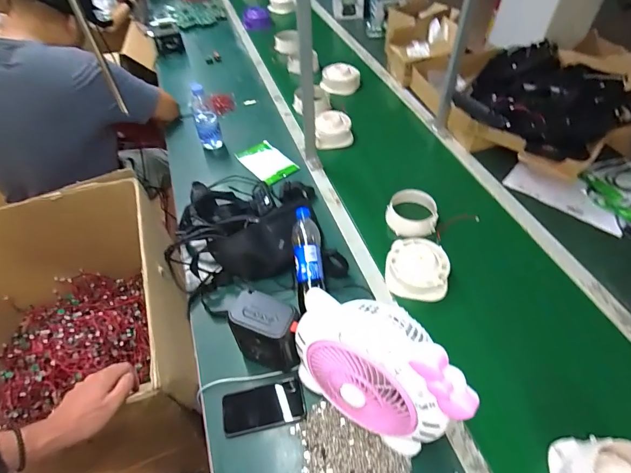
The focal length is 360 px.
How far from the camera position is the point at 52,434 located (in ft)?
1.533

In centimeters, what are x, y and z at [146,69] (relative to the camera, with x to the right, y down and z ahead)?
(-72.4, -71.5, 154.9)

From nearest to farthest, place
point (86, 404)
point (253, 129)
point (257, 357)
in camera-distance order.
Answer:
point (86, 404) < point (257, 357) < point (253, 129)

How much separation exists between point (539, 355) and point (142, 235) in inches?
42.48

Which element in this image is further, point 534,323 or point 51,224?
point 534,323

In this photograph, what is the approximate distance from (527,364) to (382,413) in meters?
0.711

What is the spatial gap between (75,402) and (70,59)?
0.830 meters

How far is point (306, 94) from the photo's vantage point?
3.954 feet

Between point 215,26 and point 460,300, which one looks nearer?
point 460,300

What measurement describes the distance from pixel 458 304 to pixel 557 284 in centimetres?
27.1

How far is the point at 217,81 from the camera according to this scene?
152.8 cm

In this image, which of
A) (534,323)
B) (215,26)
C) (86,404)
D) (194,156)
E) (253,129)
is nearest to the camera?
(86,404)

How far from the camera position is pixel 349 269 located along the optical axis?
33.49 inches

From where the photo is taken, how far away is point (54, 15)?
957 millimetres

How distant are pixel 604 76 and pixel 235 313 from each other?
1240 millimetres

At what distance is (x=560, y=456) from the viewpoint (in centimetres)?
59.1

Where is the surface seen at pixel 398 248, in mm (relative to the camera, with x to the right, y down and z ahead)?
(193, 27, 838)

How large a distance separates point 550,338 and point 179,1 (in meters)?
2.068

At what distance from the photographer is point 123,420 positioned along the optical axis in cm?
57.6

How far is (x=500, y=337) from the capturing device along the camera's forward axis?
1.078 meters

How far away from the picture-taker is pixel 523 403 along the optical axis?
1.008 meters

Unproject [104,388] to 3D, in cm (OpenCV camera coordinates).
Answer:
(-31.4, 22.6, 53.7)

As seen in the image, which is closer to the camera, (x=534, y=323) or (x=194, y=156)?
(x=534, y=323)
